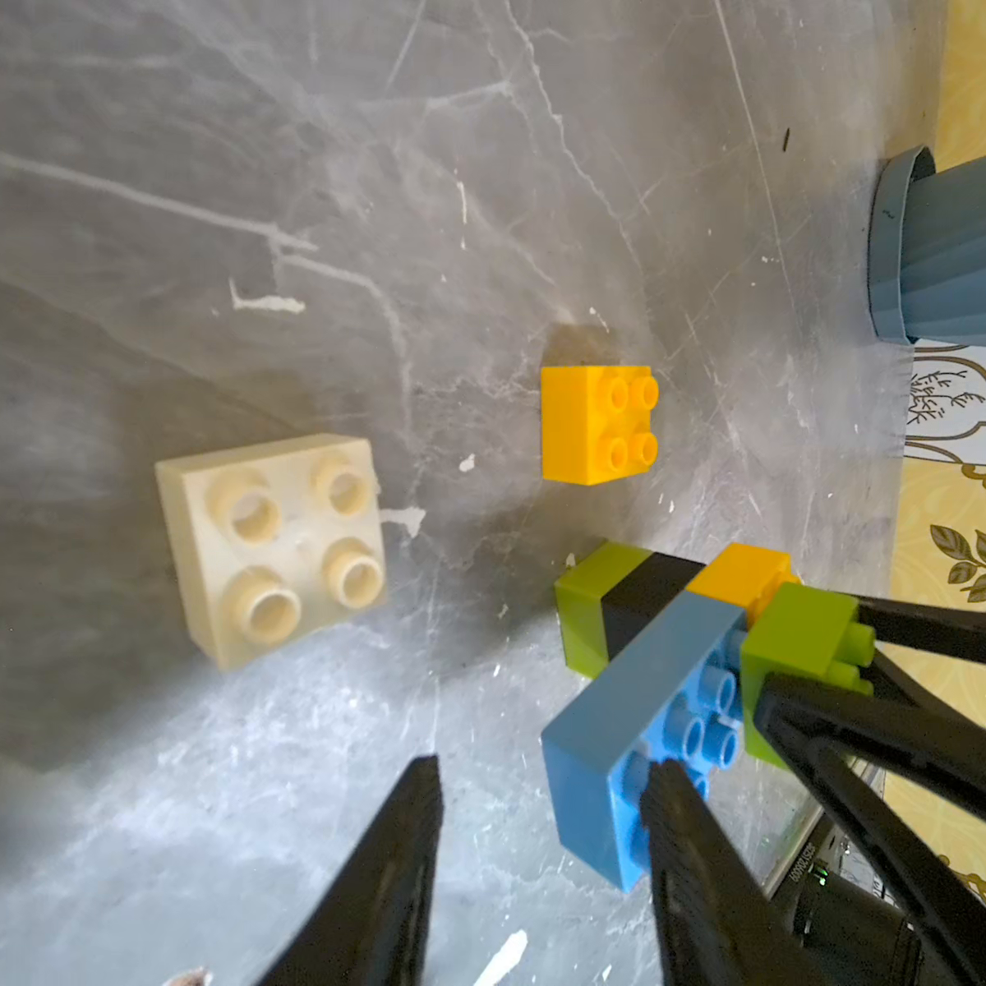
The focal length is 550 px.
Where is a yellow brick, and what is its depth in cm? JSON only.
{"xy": [600, 443], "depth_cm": 15.6}
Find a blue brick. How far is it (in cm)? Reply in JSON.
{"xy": [660, 707], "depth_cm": 12.2}
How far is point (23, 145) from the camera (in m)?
0.080
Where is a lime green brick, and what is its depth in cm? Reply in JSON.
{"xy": [610, 563], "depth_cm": 18.3}
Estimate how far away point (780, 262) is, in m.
0.283
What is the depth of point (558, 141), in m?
0.159
